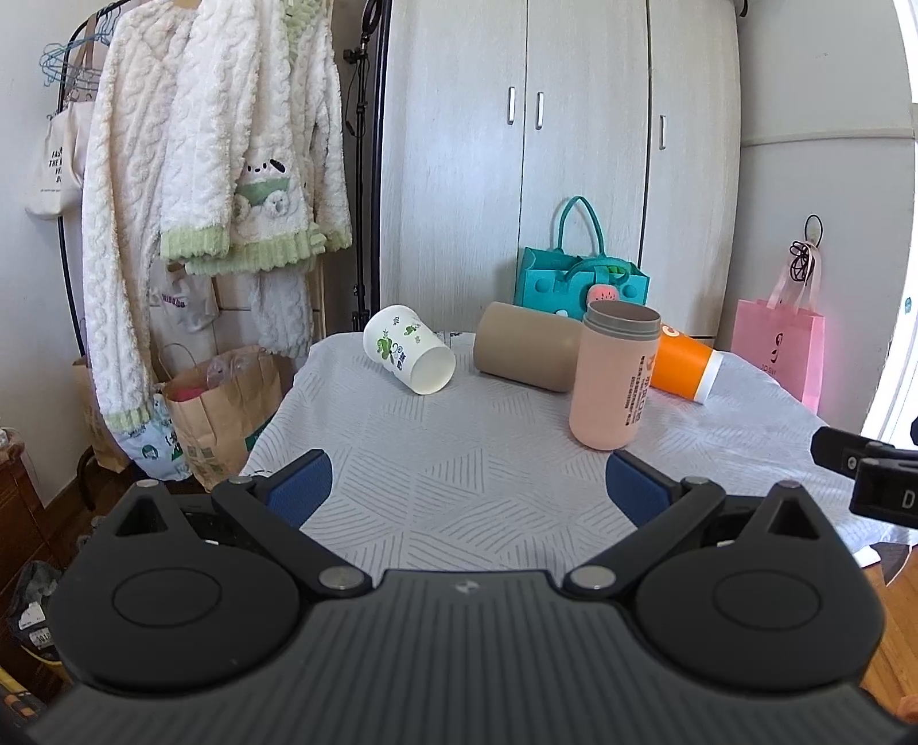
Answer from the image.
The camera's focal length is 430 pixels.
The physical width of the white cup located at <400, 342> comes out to fifty-four millimetres.
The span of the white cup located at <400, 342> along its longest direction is one hundred one millimetres.
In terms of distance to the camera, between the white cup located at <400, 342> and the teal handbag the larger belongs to the teal handbag.
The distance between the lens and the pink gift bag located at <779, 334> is eight hundred fifty-nine millimetres.
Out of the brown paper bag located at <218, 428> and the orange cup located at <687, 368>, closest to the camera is the orange cup.
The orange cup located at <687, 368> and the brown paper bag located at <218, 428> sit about nine hundred sixty-four millimetres from each other.
